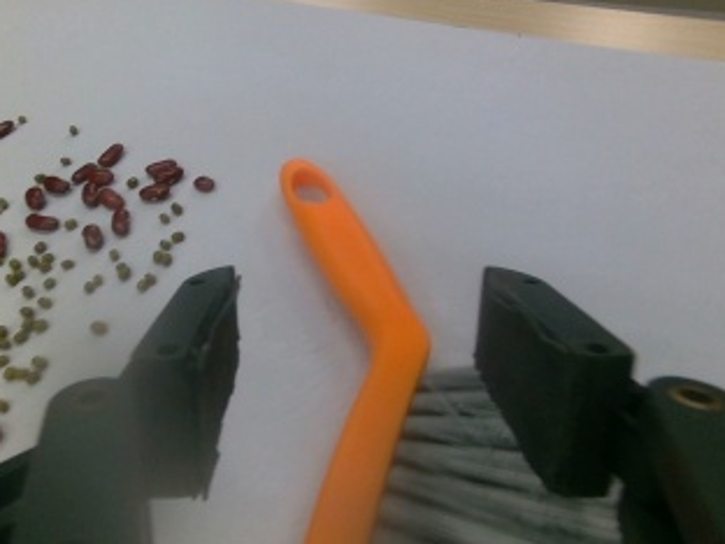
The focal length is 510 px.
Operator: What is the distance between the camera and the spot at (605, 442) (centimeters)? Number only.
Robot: 7.3
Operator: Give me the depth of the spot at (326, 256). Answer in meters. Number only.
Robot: 0.198
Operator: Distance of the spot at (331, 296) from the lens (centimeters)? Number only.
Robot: 19.3
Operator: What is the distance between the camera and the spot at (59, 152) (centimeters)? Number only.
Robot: 25.2
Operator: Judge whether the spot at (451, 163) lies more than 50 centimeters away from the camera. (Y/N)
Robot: N.
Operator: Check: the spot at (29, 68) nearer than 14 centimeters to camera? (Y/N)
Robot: N.
